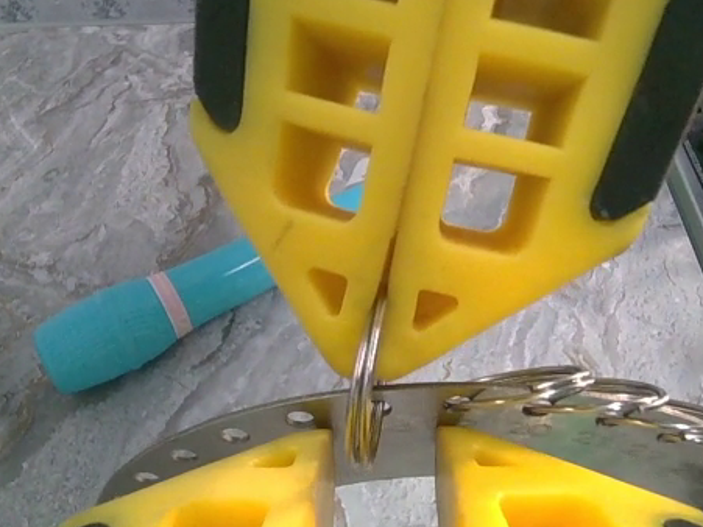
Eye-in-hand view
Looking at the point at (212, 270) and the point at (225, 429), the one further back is the point at (212, 270).
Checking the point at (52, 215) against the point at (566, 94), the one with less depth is the point at (566, 94).
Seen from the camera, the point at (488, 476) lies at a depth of 2.9 in.
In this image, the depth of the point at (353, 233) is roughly 2.8 in.
